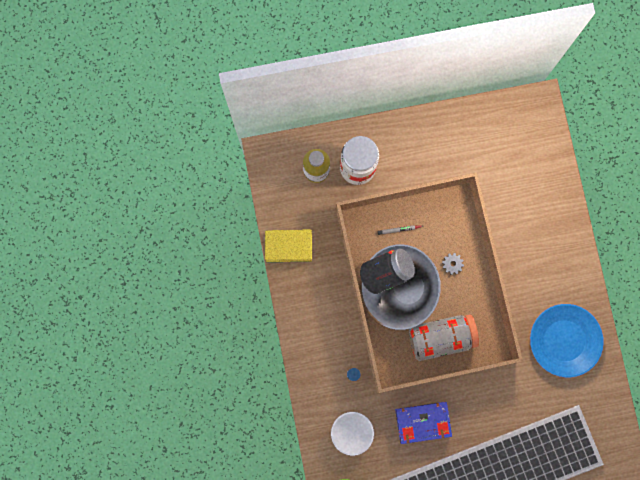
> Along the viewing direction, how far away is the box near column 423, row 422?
About 2.12 m
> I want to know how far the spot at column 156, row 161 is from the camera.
About 3.05 m
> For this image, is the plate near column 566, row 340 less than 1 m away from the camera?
No
